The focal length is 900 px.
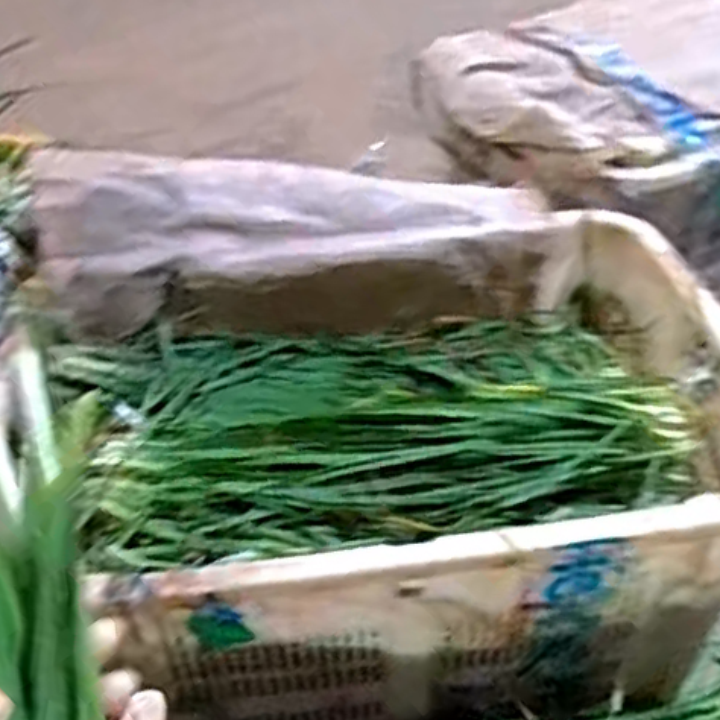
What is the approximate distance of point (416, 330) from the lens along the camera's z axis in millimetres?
1066

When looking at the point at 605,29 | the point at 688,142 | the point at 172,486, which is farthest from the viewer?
the point at 605,29

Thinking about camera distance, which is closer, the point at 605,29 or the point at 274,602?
the point at 274,602

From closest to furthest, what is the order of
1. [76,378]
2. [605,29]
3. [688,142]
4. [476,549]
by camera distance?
[476,549], [76,378], [688,142], [605,29]

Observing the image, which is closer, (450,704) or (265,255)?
(450,704)

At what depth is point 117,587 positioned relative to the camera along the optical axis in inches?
24.47

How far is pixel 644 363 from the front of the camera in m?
0.95

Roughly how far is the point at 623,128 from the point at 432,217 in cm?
28.5

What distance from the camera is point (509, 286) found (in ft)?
3.43

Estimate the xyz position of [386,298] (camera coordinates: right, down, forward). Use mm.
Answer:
(32, -64, 1049)

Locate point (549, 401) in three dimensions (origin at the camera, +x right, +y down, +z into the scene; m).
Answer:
(0.179, 0.043, 0.848)

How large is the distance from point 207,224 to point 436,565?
50.2 cm

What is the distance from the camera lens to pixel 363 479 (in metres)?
0.81

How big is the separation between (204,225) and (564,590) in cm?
54.6

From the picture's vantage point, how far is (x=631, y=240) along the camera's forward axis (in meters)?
1.03

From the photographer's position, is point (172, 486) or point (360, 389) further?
point (360, 389)

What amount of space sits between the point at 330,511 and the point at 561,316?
0.42 metres

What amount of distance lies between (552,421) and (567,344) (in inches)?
9.55

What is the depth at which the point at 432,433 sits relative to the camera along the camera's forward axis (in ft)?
2.73

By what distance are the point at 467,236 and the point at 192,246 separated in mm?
294

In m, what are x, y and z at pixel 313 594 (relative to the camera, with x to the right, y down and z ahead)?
(-0.034, 0.178, 0.663)

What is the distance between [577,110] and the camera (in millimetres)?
1136

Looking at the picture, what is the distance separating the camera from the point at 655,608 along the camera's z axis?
2.476 feet
